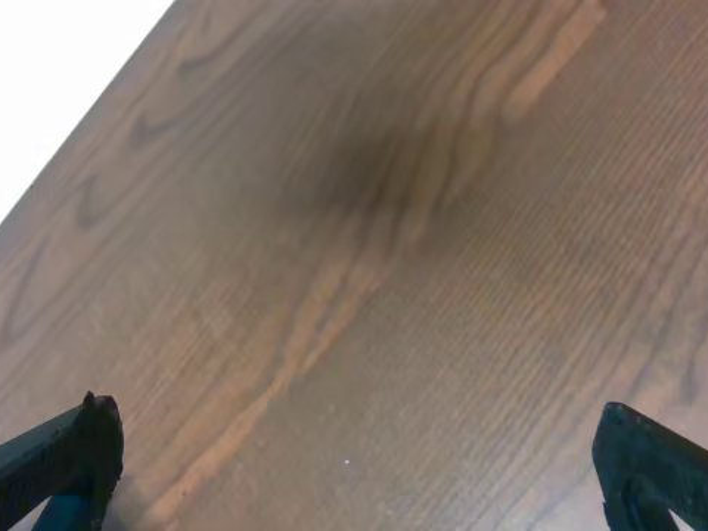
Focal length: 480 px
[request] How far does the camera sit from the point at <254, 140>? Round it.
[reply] Looks like 39 centimeters.
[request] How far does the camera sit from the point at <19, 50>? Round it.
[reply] Looks like 40 centimeters.
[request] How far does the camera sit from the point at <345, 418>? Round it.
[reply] Looks like 32 centimeters.
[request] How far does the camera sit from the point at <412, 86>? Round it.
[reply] Looks like 35 centimeters.
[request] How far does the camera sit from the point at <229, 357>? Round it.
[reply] Looks like 36 centimeters.
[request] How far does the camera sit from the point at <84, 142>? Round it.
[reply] Looks like 46 centimeters.
